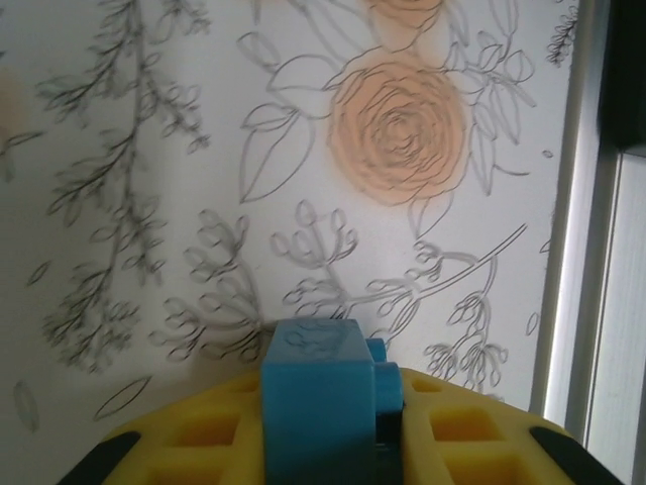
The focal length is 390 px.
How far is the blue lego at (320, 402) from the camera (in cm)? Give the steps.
Real size ~ 2.5 cm
Opposite edges: (262, 402), (401, 402)
Size in pixels = 401 - 262 = 139 px
Depth = focal length * real size / size in pixels = 390 * 2.5 / 139 = 7.0 cm
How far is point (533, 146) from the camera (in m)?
0.113
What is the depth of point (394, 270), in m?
0.103
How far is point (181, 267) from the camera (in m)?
0.089
